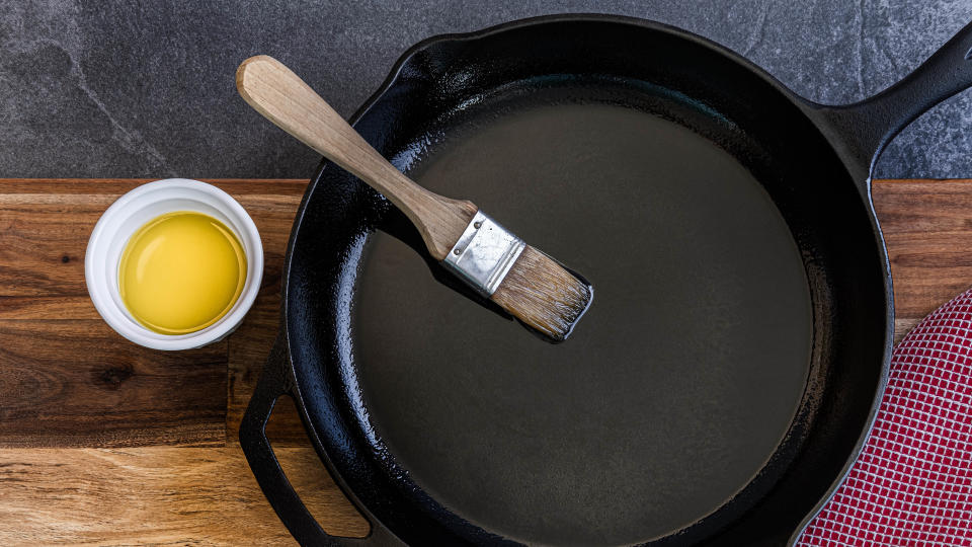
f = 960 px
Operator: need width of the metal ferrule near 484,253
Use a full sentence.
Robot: The real width of the metal ferrule near 484,253 is roughly 3cm.
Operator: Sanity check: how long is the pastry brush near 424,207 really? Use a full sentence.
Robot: Judging from the image, the pastry brush near 424,207 is about 22cm long.
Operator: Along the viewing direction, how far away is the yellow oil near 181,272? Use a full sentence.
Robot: From where the picture was taken, the yellow oil near 181,272 is about 51cm away.
